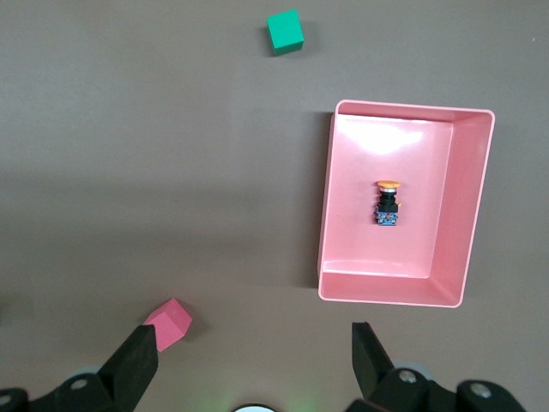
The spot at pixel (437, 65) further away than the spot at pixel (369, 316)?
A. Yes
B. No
B

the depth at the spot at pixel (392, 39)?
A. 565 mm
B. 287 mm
A

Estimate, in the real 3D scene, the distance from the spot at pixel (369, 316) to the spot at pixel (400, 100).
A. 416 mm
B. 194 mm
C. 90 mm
A

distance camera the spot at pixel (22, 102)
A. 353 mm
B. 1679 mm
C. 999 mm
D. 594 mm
D

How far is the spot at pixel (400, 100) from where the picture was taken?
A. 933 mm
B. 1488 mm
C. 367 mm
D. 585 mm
D

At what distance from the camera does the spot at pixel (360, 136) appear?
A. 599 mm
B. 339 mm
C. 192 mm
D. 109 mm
A

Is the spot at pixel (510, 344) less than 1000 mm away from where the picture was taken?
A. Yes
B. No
A

